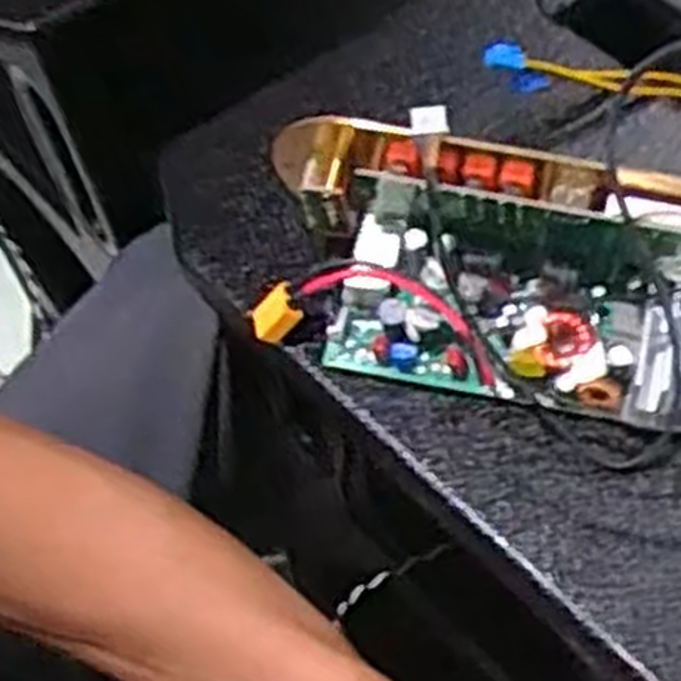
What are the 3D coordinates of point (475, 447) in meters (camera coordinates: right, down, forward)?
(0.047, 0.038, 0.394)

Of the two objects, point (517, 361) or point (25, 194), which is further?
point (25, 194)

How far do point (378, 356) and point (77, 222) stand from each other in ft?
1.199

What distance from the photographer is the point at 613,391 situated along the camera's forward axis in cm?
38.1

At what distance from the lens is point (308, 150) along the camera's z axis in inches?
16.19

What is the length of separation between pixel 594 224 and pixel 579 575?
0.120 meters

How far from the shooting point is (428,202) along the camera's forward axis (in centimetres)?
40.1

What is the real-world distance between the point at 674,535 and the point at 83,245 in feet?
1.573

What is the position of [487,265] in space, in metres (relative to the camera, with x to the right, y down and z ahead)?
(0.052, -0.026, 0.396)

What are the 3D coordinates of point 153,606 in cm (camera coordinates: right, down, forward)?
(-6.2, 9.0, 39.7)

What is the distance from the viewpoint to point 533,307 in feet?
1.309

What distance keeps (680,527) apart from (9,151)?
0.579 m

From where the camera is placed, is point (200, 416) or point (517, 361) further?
point (200, 416)

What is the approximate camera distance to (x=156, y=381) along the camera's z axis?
605 millimetres

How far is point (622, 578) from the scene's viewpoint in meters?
0.362

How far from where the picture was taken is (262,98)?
478 mm

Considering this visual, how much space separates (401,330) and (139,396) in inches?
9.63

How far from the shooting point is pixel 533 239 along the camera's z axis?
0.399 metres

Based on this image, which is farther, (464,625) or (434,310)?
(464,625)

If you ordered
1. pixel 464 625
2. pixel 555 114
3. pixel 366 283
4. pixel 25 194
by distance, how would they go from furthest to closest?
pixel 25 194 > pixel 464 625 > pixel 555 114 > pixel 366 283

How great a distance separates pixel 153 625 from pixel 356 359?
0.114 meters

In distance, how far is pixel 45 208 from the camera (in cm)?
79.6

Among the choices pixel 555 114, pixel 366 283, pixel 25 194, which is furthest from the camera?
pixel 25 194
